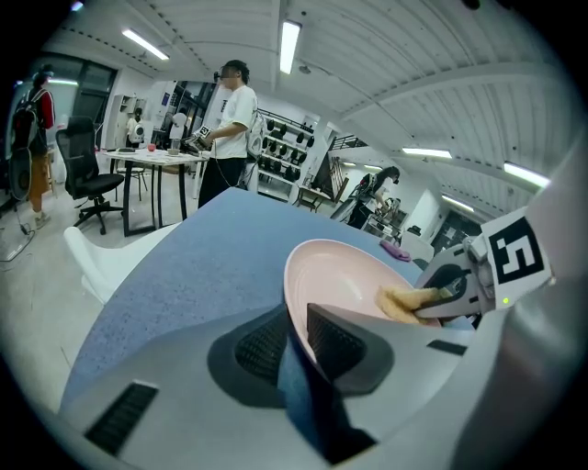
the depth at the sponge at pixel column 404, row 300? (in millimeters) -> I'd estimate 148 millimeters.
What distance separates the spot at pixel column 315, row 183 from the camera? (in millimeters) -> Depth: 5140 millimeters.
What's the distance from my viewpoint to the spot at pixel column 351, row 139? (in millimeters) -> 4365 millimeters, roughly.
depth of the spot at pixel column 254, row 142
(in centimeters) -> Around 101.0 centimeters.
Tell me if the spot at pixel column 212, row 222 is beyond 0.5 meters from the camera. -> No.
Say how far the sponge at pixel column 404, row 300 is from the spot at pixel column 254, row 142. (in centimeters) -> Close to 131.0 centimeters.
